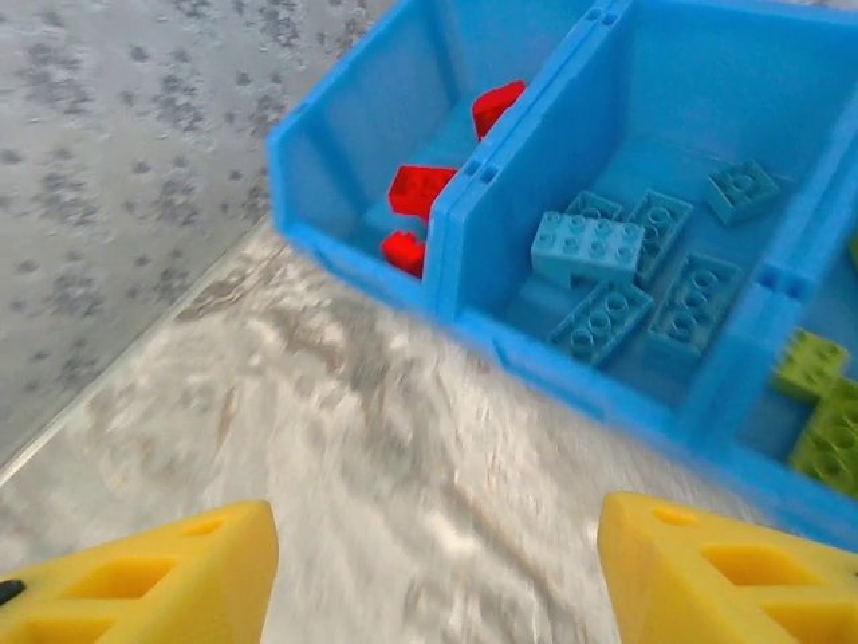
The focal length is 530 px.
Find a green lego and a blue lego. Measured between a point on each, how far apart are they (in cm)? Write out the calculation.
Green lego: at (814, 361), depth ≈ 28.0 cm
Blue lego: at (740, 191), depth ≈ 33.7 cm
Gap across the image ≈ 10.7 cm
Depth gap = 33.7 − 28.0 = 5.7 cm
Distance = √(gap across the image² + depth gap²) = √(10.7² + 5.7²) = 12.1 cm
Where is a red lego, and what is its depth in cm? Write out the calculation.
Position in the image: (418, 184)
Edges: (408, 213), (428, 167)
Apparent size = √((428 − 408)² + (213 − 167)²) = 50 px
Real size ≈ 3.7 cm
Depth = focal length × real size / apparent size = 530 × 3.7 / 50 = 39.2 cm
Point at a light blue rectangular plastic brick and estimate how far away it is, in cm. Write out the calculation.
Position in the image: (577, 247)
Edges: (533, 244), (637, 262)
Apparent size = √((637 − 533)² + (262 − 244)²) = 106 px
Real size ≈ 6.3 cm
Depth = focal length × real size / apparent size = 530 × 6.3 / 106 = 31.5 cm
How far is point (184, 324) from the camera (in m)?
0.44
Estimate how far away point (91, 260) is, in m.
0.44
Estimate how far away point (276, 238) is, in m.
0.46
